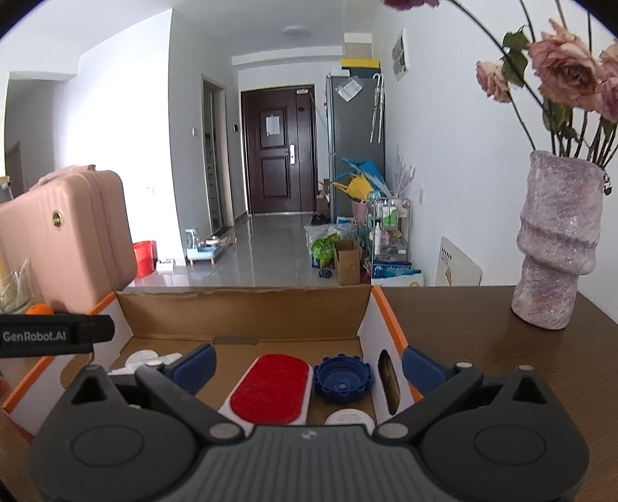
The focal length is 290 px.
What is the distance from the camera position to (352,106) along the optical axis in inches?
95.33

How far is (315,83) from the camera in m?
3.736

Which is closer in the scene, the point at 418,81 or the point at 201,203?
the point at 418,81

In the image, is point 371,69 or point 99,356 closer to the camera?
point 99,356

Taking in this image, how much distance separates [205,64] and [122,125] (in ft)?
4.391

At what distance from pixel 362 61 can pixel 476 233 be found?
2498mm

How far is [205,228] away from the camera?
10.594 ft

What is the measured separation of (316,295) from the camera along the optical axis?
313mm

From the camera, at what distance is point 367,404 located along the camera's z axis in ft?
0.786

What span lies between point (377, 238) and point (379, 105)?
1.530 meters

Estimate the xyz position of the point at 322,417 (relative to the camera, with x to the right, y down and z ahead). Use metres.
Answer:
(0.010, 0.121, 0.231)

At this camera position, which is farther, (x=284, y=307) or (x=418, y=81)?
(x=418, y=81)

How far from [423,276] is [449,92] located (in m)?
1.023

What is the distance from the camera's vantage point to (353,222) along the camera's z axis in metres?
2.630

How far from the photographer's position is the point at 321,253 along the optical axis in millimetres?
2443

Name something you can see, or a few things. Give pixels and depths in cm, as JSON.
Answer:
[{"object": "ridged blue cap", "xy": [342, 379], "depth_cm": 25.3}, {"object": "dark wooden table", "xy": [483, 348], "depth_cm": 29.9}, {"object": "red-faced oblong brush", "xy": [270, 390], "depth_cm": 19.2}]

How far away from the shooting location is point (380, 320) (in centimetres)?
26.8

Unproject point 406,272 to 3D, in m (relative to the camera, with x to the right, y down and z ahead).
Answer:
(0.568, -0.038, 1.637)
